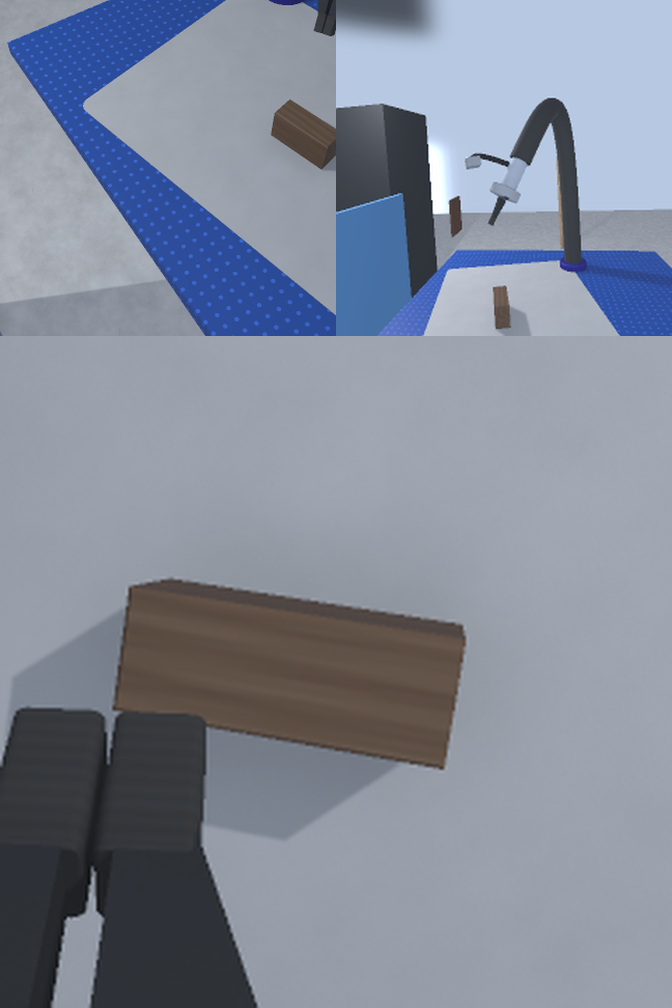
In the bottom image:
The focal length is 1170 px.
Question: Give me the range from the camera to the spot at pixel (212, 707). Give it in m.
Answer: 0.319 metres

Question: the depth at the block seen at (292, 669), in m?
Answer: 0.316 metres

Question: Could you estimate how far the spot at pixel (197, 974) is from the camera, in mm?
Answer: 107 millimetres

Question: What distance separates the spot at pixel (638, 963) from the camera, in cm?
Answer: 37.2 centimetres

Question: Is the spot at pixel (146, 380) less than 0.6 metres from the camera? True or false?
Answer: true

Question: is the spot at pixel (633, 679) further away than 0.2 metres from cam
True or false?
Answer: true

